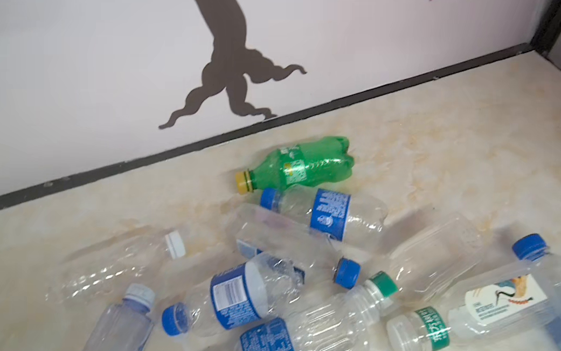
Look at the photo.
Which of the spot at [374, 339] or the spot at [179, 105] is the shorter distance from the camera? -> the spot at [374, 339]
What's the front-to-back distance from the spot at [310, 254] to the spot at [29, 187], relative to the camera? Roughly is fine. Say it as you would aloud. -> sixteen centimetres
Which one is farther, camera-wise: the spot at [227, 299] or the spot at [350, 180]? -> the spot at [350, 180]
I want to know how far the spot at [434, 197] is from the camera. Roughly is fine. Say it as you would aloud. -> fifty-one centimetres
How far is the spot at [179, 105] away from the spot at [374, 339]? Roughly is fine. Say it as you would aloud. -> forty-two centimetres
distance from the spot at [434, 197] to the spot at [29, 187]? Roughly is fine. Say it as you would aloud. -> sixty-one centimetres
